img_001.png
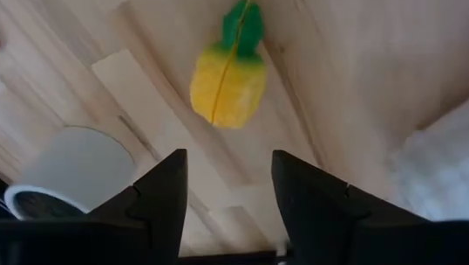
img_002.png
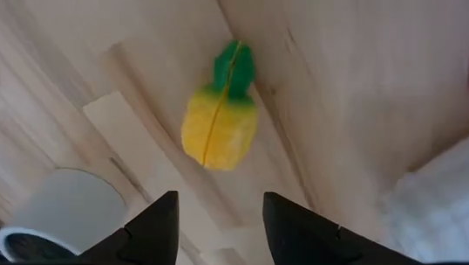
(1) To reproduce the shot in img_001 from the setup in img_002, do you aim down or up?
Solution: Down.
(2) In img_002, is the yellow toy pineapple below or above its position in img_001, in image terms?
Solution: Below.
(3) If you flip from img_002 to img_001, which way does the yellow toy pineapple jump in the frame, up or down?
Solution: Up.
